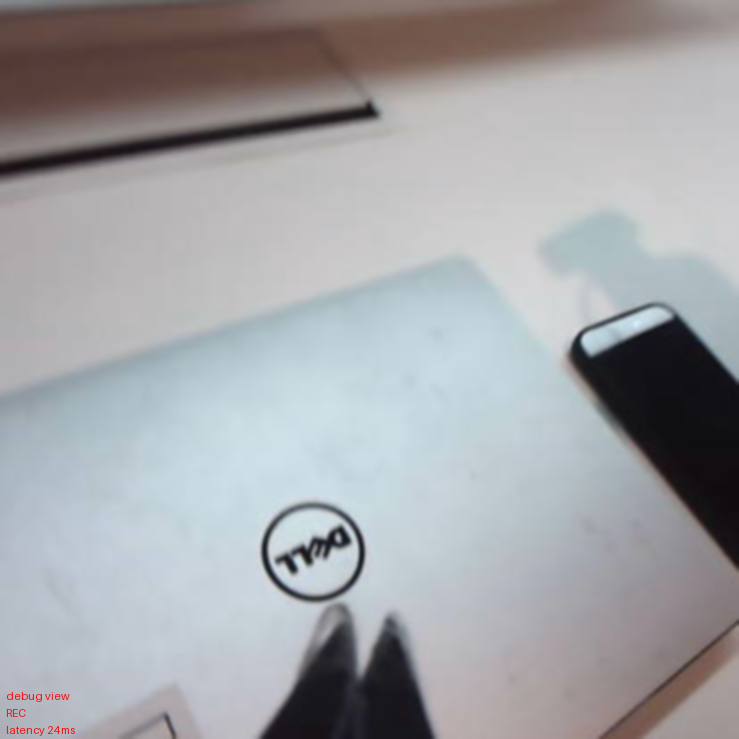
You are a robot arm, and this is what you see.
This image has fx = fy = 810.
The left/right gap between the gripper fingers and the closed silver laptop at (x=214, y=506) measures 82 millimeters left.
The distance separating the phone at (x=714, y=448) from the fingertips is 355 millimeters.
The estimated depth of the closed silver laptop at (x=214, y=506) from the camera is 316 millimeters.
